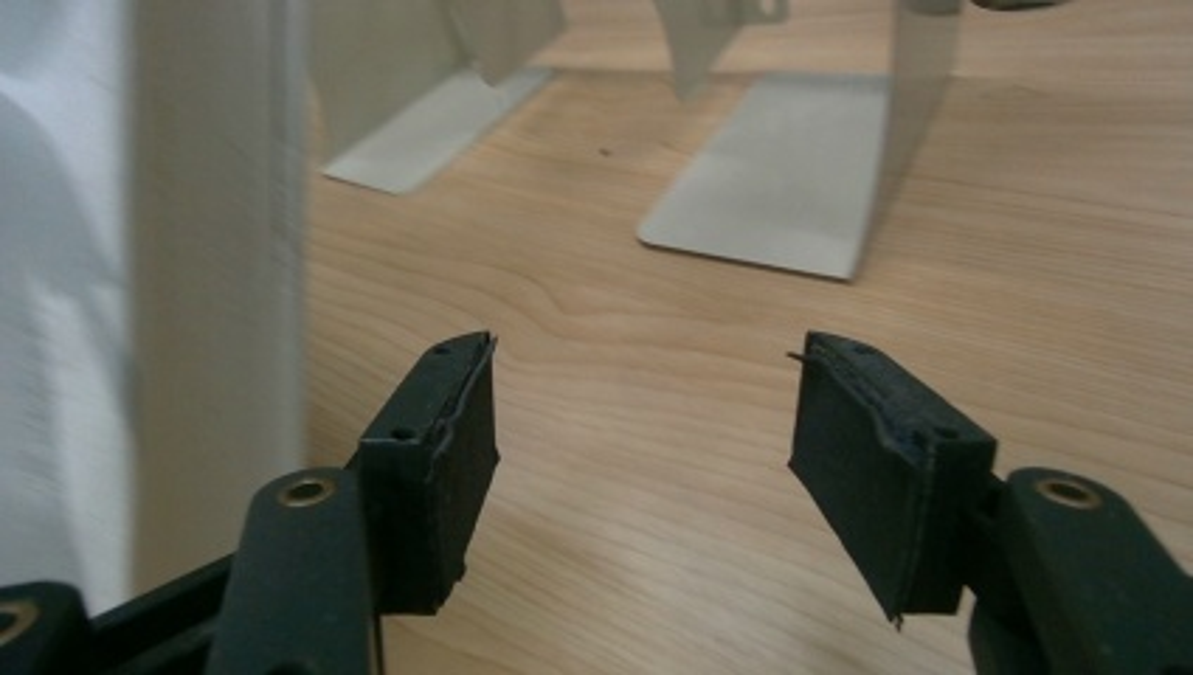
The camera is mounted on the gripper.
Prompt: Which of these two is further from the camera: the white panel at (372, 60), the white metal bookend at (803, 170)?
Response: The white panel is the farther one.

